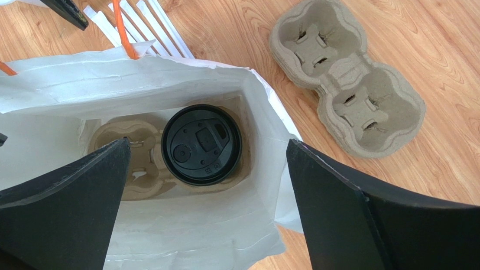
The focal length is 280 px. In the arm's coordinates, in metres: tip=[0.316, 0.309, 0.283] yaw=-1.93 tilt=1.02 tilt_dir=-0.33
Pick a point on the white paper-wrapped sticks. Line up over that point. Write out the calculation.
White paper-wrapped sticks: at (137, 20)
Spot straight below the gripper: (216, 148)
Gap right in the picture ≈ -0.124 m
Gap up in the picture ≈ 0.199 m
Picture right, in the arm's axes = (cos(yaw), sin(yaw)) = (cos(-1.93), sin(-1.93)) = (-0.352, -0.936)
Picture up, in the arm's axes = (-sin(yaw), cos(yaw)) = (0.936, -0.352)
Move = gap right × picture right + gap up × picture up = -0.124 × (-0.352, -0.936) + 0.199 × (0.936, -0.352) = (0.230, 0.046) m
New position = tip + move = (0.316, 0.309) + (0.230, 0.046) = (0.546, 0.355) m
Distance to move = √(0.230² + 0.046²) = 0.235 m
Lined up already (within 0.02 m)? 0.235 ≥ 0.02, so no
